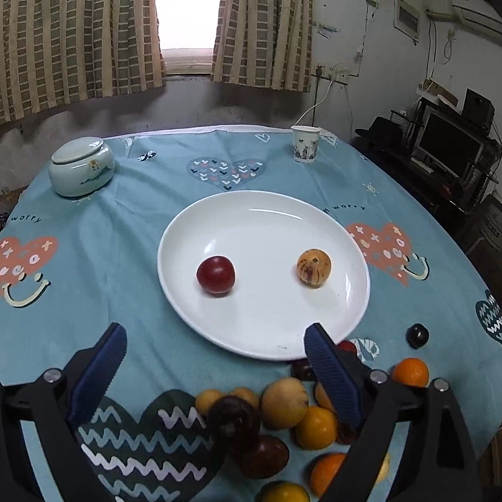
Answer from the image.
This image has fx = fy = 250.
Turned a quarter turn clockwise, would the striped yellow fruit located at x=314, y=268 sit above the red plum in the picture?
No.

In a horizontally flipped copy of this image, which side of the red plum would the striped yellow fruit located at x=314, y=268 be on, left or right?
Left.

